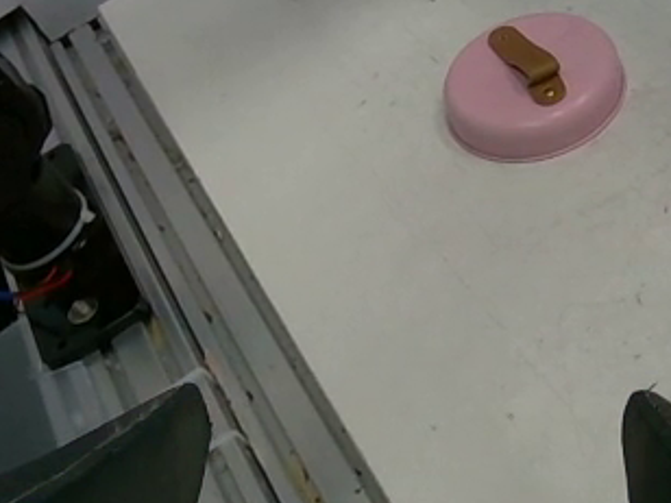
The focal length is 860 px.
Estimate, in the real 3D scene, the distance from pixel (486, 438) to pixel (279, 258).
~18.2 cm.
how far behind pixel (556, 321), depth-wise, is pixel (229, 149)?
~18.5 cm.
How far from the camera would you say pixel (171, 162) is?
~63.0 cm.
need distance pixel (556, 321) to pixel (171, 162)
~32.5 cm.
